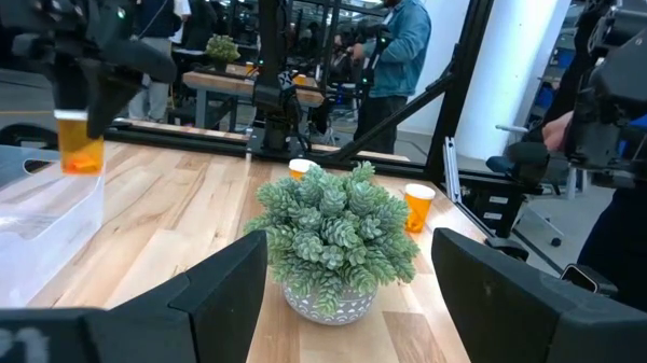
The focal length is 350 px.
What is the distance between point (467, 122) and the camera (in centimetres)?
336.4

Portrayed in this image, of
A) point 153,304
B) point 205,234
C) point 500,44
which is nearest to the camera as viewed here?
point 153,304

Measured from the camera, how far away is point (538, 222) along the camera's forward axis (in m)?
2.560

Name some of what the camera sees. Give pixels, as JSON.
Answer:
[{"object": "person", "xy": [398, 41]}]

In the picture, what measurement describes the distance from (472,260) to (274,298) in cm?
29.4

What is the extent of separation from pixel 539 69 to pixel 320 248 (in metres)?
3.657

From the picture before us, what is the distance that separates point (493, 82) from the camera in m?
3.228

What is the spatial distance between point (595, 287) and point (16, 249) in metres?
0.554

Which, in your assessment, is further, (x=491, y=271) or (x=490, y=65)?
(x=490, y=65)

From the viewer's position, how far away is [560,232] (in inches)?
95.27

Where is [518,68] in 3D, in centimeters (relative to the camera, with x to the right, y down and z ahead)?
(177.2, -103.1, 317.1)

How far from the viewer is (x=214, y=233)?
17.44 inches

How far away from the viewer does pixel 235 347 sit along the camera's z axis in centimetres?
8.0

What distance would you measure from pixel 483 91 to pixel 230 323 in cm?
363.5

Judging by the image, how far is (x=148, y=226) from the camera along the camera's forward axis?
431 millimetres

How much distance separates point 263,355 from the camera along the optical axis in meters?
0.281

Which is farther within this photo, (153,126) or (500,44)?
(500,44)

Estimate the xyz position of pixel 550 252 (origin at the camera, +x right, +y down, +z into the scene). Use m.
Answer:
(1.396, 0.438, 2.131)
